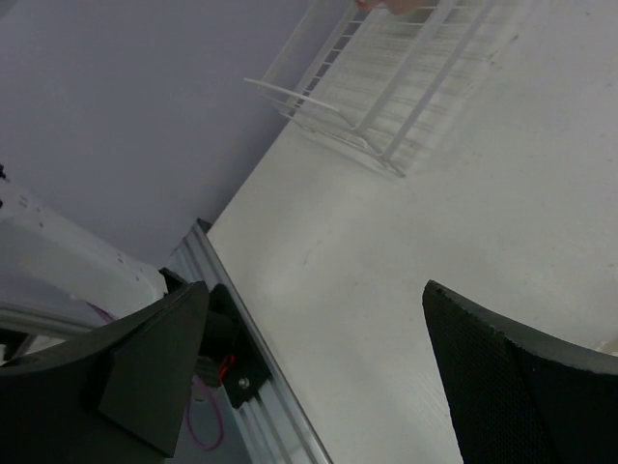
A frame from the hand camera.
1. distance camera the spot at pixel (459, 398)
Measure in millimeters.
111 millimeters
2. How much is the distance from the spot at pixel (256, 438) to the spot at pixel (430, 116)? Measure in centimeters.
45.6 centimeters
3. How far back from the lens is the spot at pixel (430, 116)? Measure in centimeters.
48.5 centimeters
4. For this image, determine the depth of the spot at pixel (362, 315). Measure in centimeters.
43.4 centimeters
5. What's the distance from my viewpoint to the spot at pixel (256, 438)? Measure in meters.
0.459 meters
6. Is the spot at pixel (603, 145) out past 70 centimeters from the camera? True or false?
false
